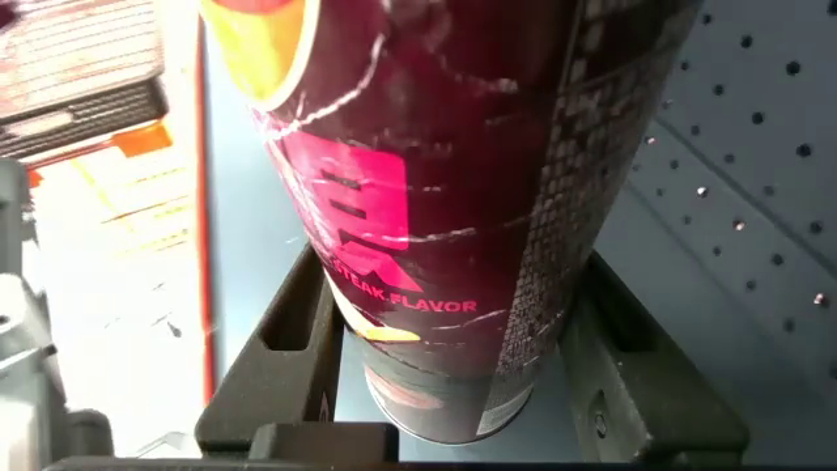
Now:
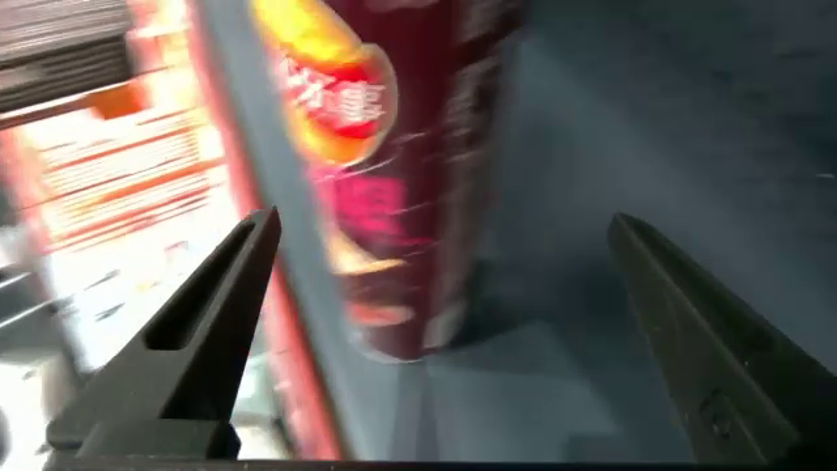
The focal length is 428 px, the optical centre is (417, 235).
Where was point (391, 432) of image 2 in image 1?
out of view
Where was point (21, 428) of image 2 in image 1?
out of view
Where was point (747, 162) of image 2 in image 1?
[753, 274]
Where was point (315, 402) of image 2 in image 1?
out of view
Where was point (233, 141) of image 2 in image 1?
[196, 210]
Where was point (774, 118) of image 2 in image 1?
[783, 229]
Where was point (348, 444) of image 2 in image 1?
out of view
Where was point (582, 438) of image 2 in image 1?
out of view
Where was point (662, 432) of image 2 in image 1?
out of view
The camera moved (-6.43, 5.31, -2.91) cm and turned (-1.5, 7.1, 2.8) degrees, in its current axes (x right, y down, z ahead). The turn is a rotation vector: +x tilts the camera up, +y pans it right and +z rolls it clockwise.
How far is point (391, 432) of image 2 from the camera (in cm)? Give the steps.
Match in image 1: out of view, so can't triangulate
Depth ≈ 21.4 cm
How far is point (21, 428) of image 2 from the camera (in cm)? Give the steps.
Match in image 1: out of view, so can't triangulate
Depth ≈ 27.4 cm
